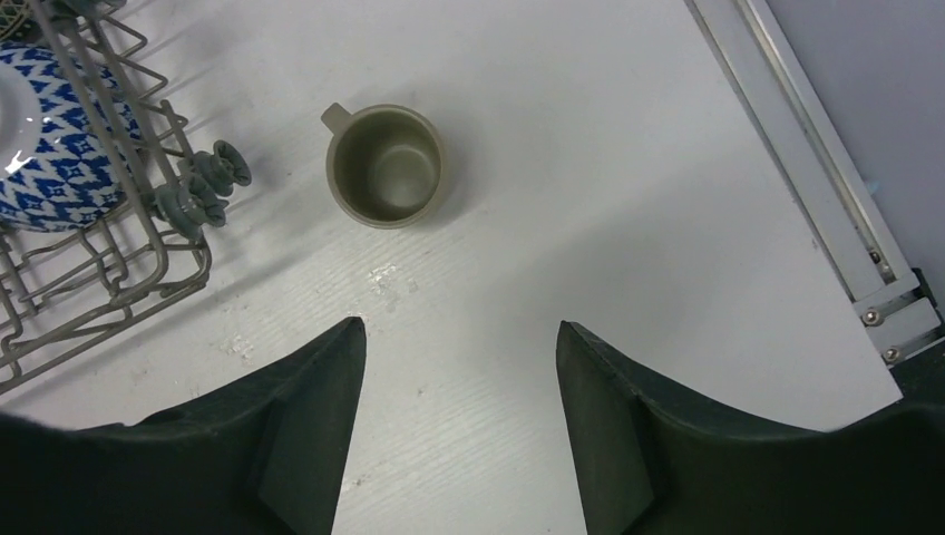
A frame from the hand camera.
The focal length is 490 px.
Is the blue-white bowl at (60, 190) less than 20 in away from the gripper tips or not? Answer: Yes.
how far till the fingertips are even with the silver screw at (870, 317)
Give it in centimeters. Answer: Close to 8.9 cm.
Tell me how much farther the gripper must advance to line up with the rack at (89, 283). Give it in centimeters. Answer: Approx. 11.4 cm.
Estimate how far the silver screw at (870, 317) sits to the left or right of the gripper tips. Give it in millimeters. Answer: Approximately 260 mm to the right.
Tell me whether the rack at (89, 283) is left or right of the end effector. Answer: I'm going with left.
